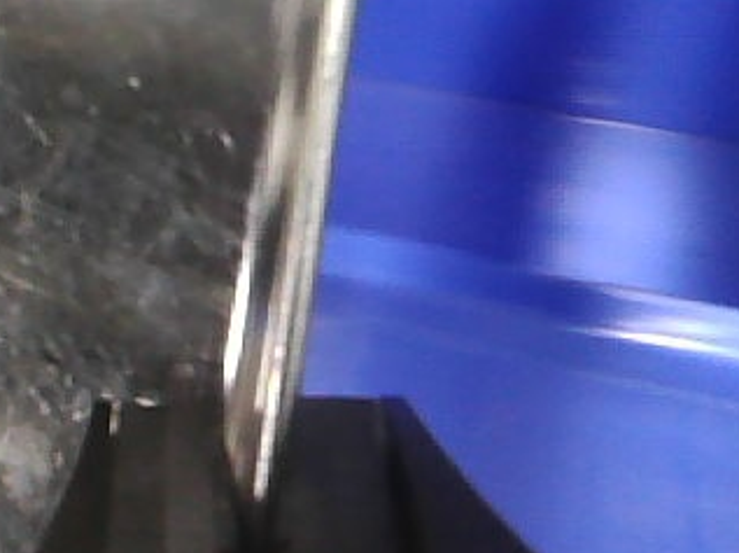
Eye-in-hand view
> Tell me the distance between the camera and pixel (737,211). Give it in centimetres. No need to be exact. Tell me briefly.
Roughly 57 centimeters.
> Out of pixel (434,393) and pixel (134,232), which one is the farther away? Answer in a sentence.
The more distant is pixel (434,393).
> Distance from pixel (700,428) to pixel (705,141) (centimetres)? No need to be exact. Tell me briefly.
About 33 centimeters, straight-line.
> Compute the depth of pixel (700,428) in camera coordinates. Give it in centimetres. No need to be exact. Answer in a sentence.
Its depth is about 28 centimeters.
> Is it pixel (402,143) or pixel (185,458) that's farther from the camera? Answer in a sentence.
It would be pixel (402,143).
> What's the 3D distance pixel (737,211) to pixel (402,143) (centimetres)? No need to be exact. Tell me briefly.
16 centimeters
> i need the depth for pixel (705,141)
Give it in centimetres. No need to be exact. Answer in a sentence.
It's about 59 centimeters away.
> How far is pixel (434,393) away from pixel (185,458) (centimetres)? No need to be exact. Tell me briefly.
Estimated: 20 centimeters.
